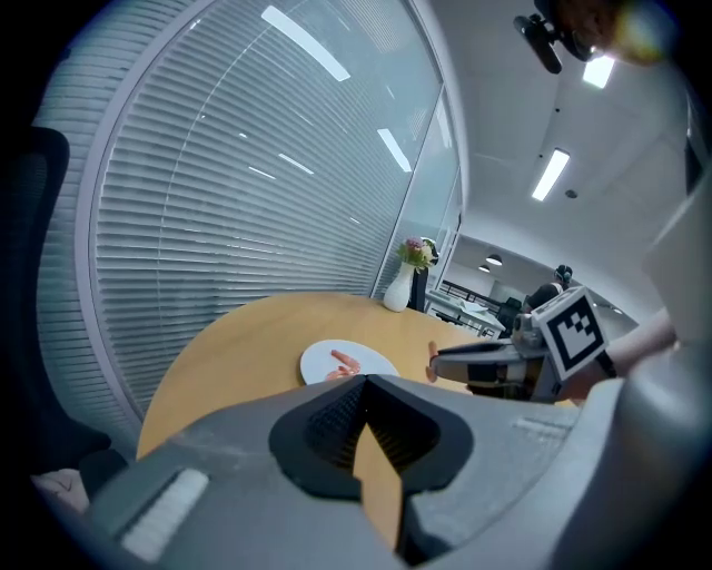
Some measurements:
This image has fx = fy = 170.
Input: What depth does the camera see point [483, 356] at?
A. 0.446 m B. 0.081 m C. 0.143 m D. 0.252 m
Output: C.
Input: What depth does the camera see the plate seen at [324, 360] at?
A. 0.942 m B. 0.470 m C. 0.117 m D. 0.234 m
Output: D.
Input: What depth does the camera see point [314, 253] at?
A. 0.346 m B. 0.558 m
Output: B.
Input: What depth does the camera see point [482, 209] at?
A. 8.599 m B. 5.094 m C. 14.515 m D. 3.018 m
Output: D.
